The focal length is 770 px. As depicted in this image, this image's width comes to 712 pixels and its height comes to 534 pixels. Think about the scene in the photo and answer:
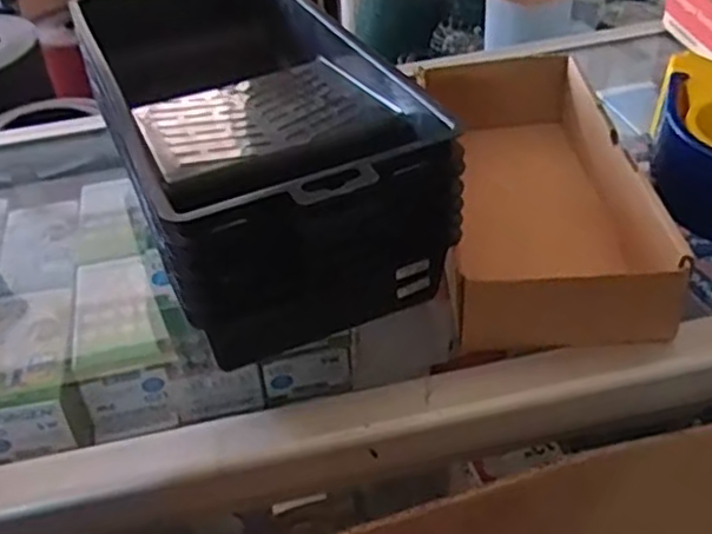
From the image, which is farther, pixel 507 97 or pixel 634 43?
pixel 634 43

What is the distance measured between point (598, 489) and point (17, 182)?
1.800ft

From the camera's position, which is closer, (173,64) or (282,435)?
(282,435)

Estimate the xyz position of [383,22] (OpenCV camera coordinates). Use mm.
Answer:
(51, -448, 1400)

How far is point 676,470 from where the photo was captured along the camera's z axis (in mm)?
438

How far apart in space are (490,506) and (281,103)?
0.827ft

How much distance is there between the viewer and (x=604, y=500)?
0.434 m

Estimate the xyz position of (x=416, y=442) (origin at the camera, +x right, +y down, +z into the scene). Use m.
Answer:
(0.031, 0.090, 0.403)

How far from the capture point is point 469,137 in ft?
1.934

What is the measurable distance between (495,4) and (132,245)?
2.019ft

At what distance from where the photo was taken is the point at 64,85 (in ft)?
3.462

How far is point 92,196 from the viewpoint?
686 mm

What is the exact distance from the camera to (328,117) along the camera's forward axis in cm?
43.3

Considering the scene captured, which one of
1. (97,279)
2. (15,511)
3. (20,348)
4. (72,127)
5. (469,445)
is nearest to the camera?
(15,511)

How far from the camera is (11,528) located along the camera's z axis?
371 millimetres

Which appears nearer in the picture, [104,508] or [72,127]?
[104,508]

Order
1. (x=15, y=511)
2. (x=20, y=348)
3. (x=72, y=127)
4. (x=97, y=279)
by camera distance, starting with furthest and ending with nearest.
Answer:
(x=72, y=127) > (x=97, y=279) > (x=20, y=348) > (x=15, y=511)

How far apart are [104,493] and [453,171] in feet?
0.758

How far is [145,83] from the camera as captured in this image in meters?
0.592

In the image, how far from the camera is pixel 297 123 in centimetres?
43.1

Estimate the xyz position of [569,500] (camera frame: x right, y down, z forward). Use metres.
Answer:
(0.113, 0.123, 0.422)

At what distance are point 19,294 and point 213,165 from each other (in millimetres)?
270
